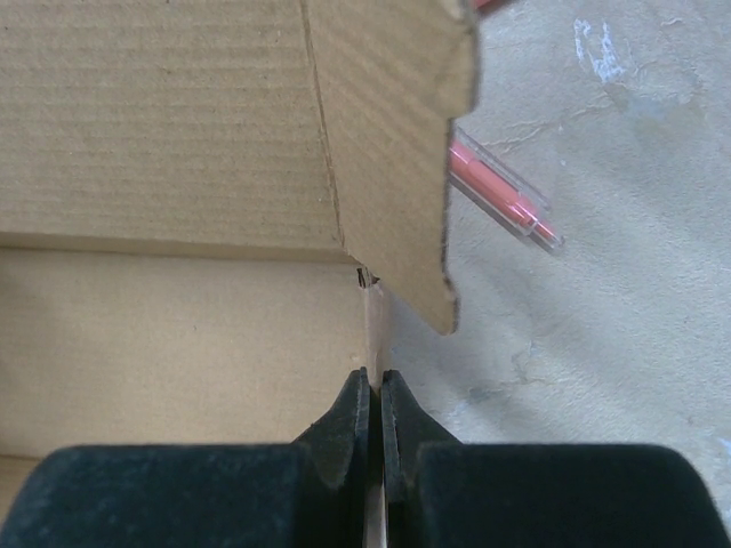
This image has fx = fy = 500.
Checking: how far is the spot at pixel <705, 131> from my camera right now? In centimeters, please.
16.2 cm from the camera.
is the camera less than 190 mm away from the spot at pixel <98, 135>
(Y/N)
Y.
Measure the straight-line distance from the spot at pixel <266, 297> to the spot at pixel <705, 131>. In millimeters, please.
Roughly 163 mm.
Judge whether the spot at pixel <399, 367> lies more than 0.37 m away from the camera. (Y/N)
N.
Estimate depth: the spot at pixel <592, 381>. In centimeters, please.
It's 17.7 cm away.
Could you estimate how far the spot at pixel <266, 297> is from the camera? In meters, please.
I'd estimate 0.186 m.
